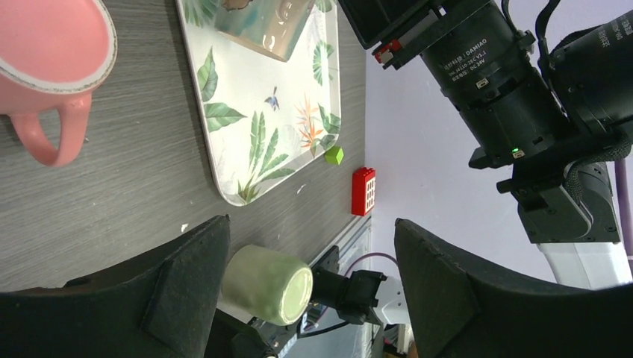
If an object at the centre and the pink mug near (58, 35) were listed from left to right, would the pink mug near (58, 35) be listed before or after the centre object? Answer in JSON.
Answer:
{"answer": "before"}
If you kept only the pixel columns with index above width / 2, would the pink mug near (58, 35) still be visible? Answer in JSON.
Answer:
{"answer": "no"}
